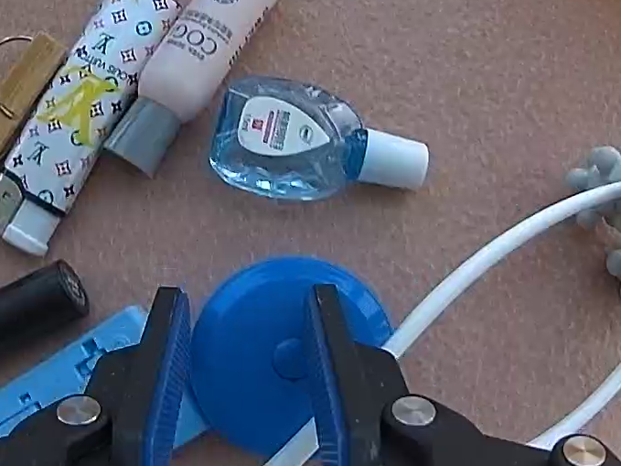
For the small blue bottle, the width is 2.7 centimetres.
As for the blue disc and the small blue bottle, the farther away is the small blue bottle.
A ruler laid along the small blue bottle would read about 5.5 centimetres.
